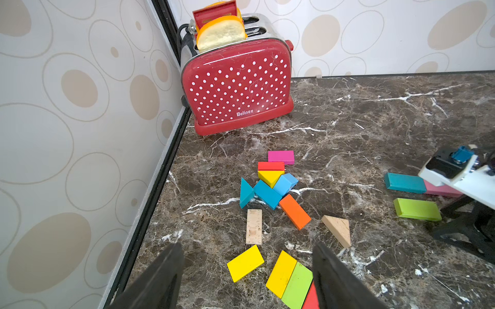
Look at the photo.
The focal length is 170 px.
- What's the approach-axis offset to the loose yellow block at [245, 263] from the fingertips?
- I'd say 125 mm.
